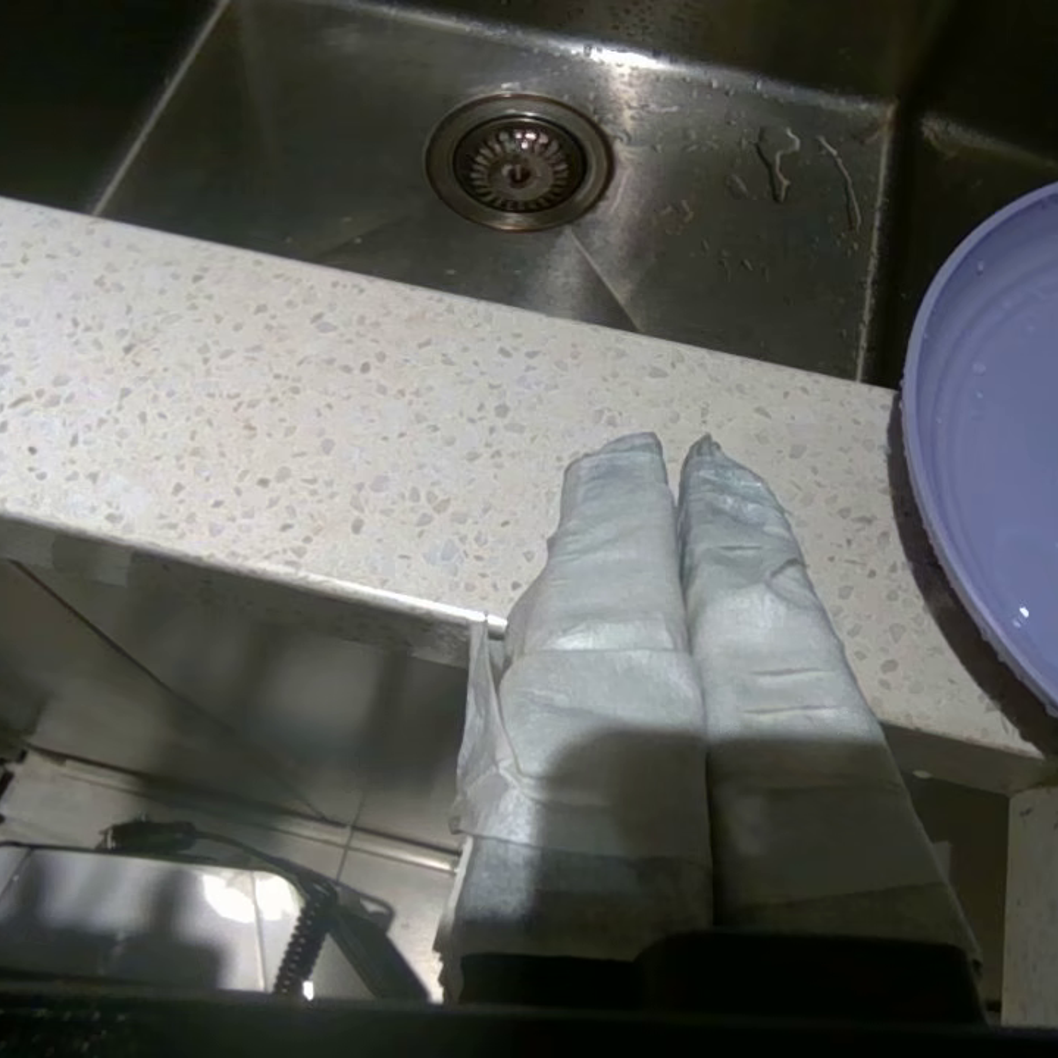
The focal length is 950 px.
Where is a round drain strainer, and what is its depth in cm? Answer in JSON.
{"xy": [516, 149], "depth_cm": 58.7}
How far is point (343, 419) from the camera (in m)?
0.256
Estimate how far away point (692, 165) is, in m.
0.588
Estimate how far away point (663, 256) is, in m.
0.559
